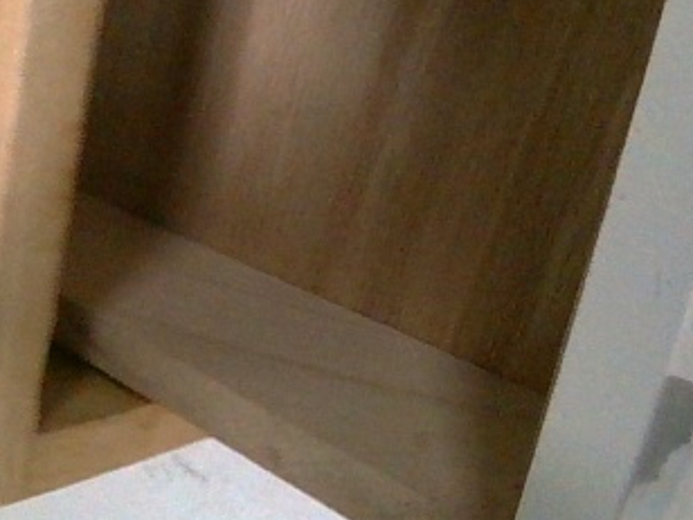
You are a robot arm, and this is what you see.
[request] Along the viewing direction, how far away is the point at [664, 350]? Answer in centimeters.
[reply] Maybe 8.9 cm.
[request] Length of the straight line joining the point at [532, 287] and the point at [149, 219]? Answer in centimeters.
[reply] That's roughly 9.4 cm.
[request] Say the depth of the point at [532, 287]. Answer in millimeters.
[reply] Close to 164 mm.
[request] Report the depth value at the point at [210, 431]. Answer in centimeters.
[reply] About 13.8 cm from the camera.
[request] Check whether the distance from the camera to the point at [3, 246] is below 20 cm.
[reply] yes
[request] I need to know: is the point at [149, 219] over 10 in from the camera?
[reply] no
